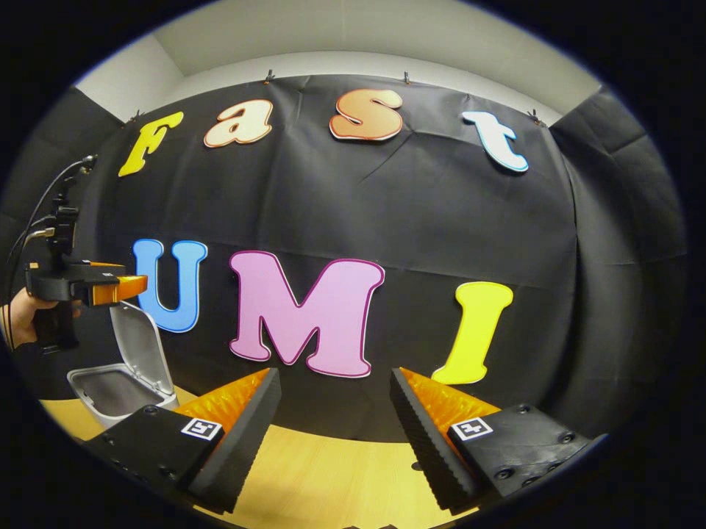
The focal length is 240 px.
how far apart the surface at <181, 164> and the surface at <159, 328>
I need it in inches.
~22.9in
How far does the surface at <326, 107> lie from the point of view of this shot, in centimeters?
~50.9cm
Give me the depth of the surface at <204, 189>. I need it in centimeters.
~50.2cm
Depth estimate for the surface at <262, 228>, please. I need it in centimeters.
~48.4cm
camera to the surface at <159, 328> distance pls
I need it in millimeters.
~507mm
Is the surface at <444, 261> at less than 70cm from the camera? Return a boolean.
true
